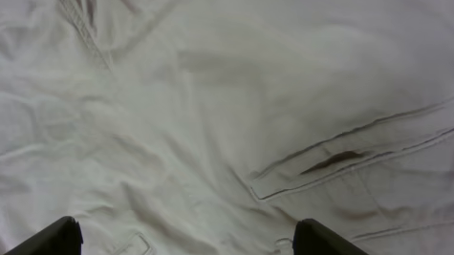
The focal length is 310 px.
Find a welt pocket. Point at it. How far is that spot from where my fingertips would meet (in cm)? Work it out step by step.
Where the fingertips would meet: at (185, 234), depth ≈ 9.5 cm
Welt pocket: at (406, 132), depth ≈ 21.5 cm
Forward = object depth - fingertip depth = 21.5 - 9.5 = 12.0 cm
Right of the fingertips ≈ 15.4 cm
Down from the fingertips ≈ -2.7 cm
Total distance = sqrt(forward^2 + right^2 + down^2) = sqrt(12.0^2 + 15.4^2 + (-2.7)^2) = 19.7 cm
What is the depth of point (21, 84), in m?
0.35
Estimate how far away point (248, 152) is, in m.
0.26
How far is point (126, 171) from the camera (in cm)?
31.0
